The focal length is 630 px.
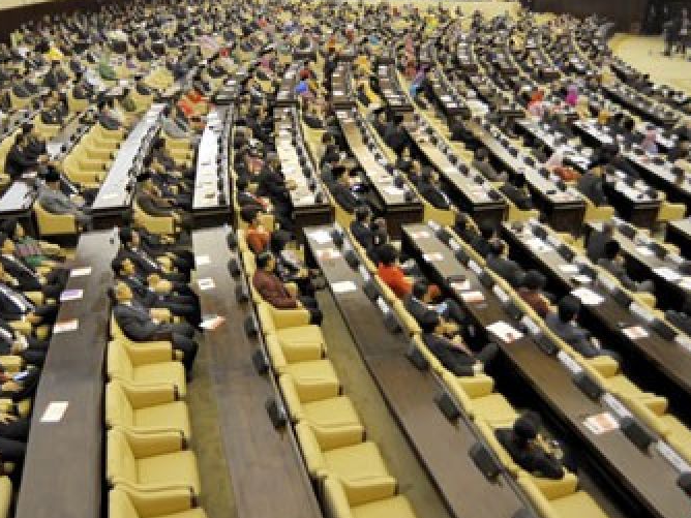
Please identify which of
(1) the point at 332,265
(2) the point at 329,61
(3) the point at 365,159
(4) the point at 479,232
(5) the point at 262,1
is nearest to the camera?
(1) the point at 332,265

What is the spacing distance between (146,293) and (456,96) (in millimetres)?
10410

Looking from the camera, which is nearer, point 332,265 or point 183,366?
point 183,366

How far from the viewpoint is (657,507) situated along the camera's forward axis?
3884 millimetres

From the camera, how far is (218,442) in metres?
5.16

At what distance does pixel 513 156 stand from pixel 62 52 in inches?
583

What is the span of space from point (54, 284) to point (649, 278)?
20.8 ft

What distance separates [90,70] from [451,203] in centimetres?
1167

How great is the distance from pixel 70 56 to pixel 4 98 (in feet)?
19.5

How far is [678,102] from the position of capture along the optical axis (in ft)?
47.8

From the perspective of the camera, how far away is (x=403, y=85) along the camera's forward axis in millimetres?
16891

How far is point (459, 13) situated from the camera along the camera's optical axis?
1145 inches

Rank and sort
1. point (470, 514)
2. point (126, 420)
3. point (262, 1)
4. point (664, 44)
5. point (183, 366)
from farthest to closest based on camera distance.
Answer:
point (262, 1) > point (664, 44) > point (183, 366) > point (126, 420) > point (470, 514)

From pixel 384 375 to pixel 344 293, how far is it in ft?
4.67

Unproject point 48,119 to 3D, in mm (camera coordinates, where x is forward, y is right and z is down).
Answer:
(11993, -5861, -2750)

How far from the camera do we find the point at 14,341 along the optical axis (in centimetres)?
548

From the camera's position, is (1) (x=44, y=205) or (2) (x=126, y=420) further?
(1) (x=44, y=205)

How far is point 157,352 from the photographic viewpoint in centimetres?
535

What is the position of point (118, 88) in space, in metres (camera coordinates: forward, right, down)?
(15.05, -5.59, -4.19)

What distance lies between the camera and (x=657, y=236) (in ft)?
30.0

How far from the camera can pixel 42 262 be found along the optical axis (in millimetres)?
7023

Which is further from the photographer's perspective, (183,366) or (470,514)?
(183,366)

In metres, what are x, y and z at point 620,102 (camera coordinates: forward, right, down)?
(14.95, 6.34, -3.64)
